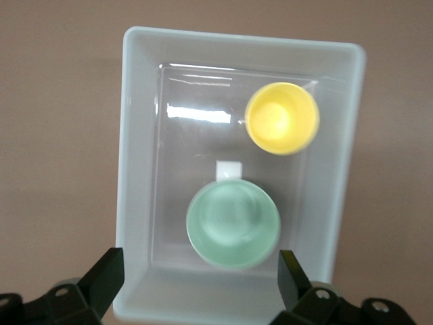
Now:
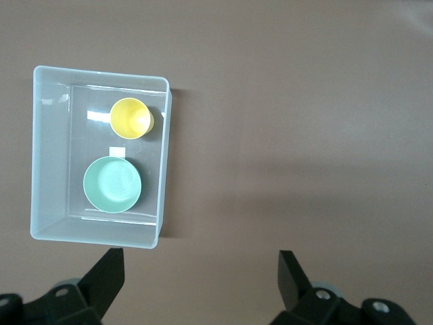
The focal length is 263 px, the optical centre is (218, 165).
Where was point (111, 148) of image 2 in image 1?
[219, 163]
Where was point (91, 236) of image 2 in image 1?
[206, 310]
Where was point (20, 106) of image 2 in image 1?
[85, 99]
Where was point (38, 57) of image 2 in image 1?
[112, 23]
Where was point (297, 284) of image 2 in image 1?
on the gripper
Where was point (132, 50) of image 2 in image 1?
[258, 8]
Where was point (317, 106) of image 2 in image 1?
out of view
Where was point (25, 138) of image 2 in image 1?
[91, 147]
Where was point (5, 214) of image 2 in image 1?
[63, 258]
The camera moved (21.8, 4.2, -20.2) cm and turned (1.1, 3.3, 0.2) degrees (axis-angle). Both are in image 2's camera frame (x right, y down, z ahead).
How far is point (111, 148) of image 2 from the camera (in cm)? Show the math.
In image 1: (219, 163)
Lens distortion: small
Corrected for the turn = (219, 163) rotated by (-1.1, -3.3, -0.2) degrees = (204, 168)
Shift in x = 204 − 111 = 93 px
Pixels from centre = 204 − 218 = -14 px
Depth = (focal length × move right − pixels from centre × move ahead) / shift = (263 × 21.8 − (-14) × (-20.2)) / 93 = (5733.4 − 282.8) / 93 = 5450.6 / 93 = 58.6 cm
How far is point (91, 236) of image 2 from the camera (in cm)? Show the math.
In image 1: (206, 310)
Lens distortion: small
Corrected for the turn = (206, 310) rotated by (-1.1, -3.3, -0.2) degrees = (191, 317)
Shift in x = 191 − 91 = 100 px
Pixels from centre = 191 − 218 = -27 px
Depth = (focal length × move right − pixels from centre × move ahead) / shift = (263 × 21.8 − (-27) × (-20.2)) / 100 = (5733.4 − 545.4) / 100 = 5188 / 100 = 51.9 cm
